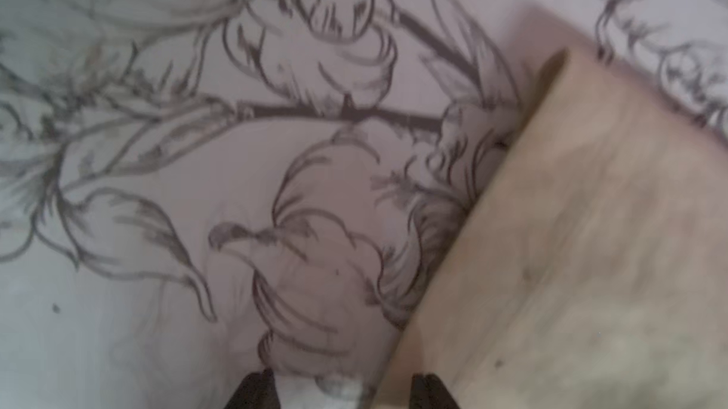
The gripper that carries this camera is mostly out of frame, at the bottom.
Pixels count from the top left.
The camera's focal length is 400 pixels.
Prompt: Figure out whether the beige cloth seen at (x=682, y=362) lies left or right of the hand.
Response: It's right for the beige cloth seen at (x=682, y=362).

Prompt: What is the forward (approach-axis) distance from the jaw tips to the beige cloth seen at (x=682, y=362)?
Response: About 9 mm.

